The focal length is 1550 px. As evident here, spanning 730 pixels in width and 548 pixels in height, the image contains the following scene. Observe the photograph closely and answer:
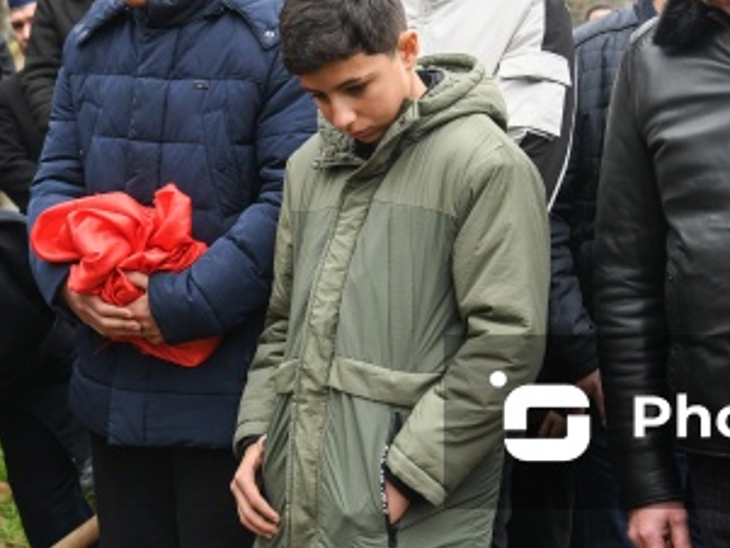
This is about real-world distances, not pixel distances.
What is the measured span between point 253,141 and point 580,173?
0.80 metres

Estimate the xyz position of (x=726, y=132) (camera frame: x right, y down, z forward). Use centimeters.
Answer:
(60, -24, 258)

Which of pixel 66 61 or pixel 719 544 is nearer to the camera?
pixel 719 544

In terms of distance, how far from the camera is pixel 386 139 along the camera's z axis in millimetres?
2886

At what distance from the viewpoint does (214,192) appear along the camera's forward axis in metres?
3.31

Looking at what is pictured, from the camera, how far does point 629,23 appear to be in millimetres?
3764

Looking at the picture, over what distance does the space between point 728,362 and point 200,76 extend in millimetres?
1325

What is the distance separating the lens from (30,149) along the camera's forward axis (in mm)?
5591

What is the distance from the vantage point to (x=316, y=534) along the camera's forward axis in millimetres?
2868

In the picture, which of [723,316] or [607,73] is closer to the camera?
[723,316]

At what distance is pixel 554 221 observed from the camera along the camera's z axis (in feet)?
11.4

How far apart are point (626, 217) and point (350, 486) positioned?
27.6 inches

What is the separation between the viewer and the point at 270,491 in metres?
3.00

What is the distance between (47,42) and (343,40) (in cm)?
248

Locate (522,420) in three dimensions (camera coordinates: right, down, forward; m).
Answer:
(0.31, 0.29, 3.02)

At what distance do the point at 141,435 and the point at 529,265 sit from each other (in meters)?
0.95

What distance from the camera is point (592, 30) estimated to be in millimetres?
3828

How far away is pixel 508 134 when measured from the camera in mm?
3093

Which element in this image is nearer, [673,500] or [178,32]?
[673,500]

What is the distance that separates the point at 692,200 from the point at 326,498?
0.86 m

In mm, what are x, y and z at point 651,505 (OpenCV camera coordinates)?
(522, 422, 2830)
